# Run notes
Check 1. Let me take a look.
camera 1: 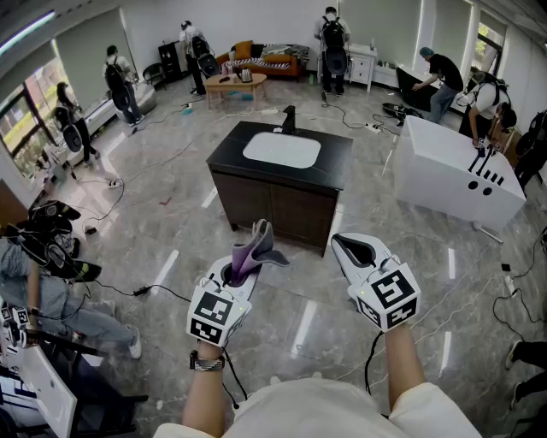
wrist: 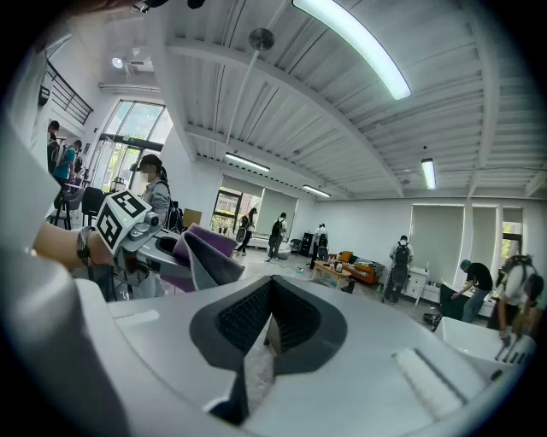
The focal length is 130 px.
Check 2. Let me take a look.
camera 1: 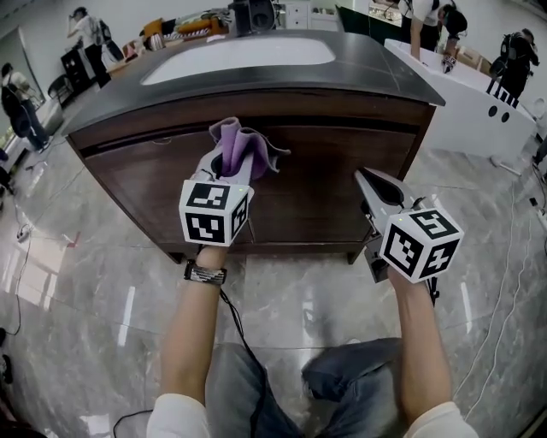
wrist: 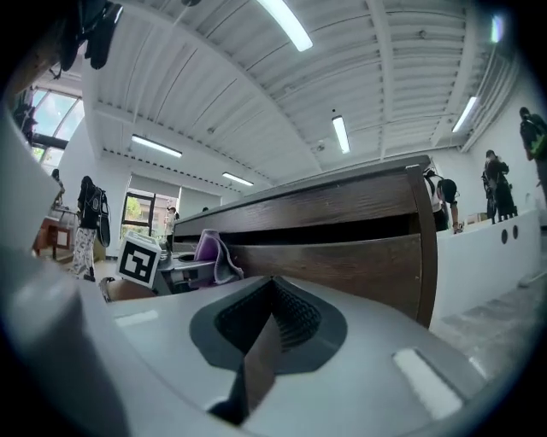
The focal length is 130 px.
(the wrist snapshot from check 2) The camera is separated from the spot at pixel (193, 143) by 8 ft.
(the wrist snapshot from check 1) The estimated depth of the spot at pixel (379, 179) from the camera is 9 ft.
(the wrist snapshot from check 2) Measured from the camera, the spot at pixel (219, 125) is 7 ft away.
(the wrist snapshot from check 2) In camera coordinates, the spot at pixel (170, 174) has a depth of 12 ft.
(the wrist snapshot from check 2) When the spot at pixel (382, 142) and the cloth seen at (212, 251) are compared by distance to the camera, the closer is the cloth seen at (212, 251).
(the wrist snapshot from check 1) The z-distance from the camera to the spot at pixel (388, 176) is 7 ft.
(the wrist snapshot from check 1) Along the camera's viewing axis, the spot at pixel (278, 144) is 9 ft out.
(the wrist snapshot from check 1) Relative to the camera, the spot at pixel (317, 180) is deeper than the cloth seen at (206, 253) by 12 ft.
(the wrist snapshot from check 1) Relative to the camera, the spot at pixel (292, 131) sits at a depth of 7 ft.
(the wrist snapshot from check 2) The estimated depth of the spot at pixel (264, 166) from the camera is 13 ft.
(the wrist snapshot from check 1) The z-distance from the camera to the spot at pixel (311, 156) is 9 ft.
